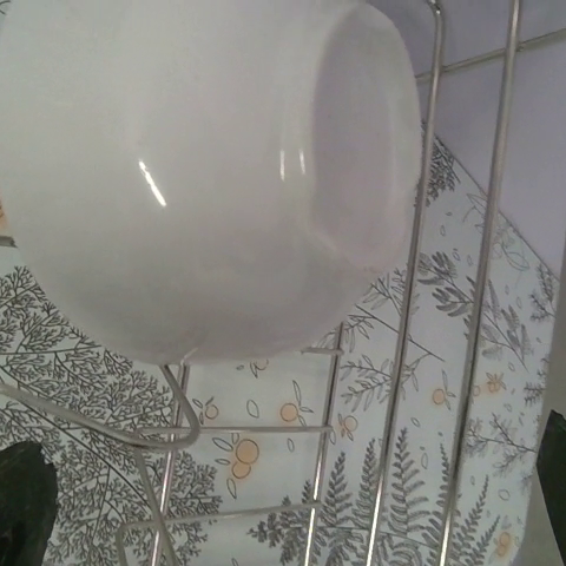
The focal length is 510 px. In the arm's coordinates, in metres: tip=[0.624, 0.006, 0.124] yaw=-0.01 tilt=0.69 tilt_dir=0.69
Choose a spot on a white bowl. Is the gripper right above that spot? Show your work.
White bowl: at (196, 177)
Where the gripper would land: (145, 375)
Offset right in the picture ≈ -0.018 m (measured in the arm's xy plane; from this camera angle, the point appears right of the landing spot)
Offset up in the picture ≈ 0.053 m
Picture right, in the arm's axes = (cos(yaw), sin(yaw)) = (cos(-0.01), sin(-0.01)) = (1.000, -0.010)
Picture up, in the arm's axes = (-sin(yaw), cos(yaw)) = (0.010, 1.000)
Move = offset right × picture right + offset up × picture up = -0.018 × (1.000, -0.010) + 0.053 × (0.010, 1.000) = (-0.017, 0.053) m
Target = tip + move = (0.624, 0.006) + (-0.017, 0.053) = (0.607, 0.059) m
Length of the move = √((-0.017)² + 0.053²) = 0.056 m
Lined up (within 0.02 m)? 0.056 ≥ 0.02, so no
